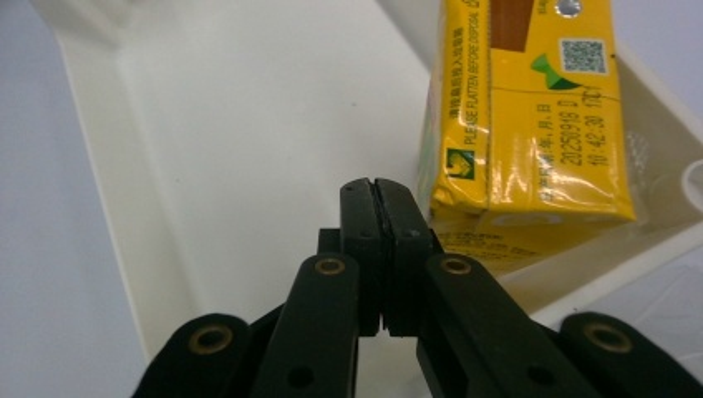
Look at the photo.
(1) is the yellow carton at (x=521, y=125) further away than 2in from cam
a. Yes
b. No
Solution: a
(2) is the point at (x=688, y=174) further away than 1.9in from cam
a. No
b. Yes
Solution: b
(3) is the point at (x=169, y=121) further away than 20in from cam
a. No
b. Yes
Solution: a
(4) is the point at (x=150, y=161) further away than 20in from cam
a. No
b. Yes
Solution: a
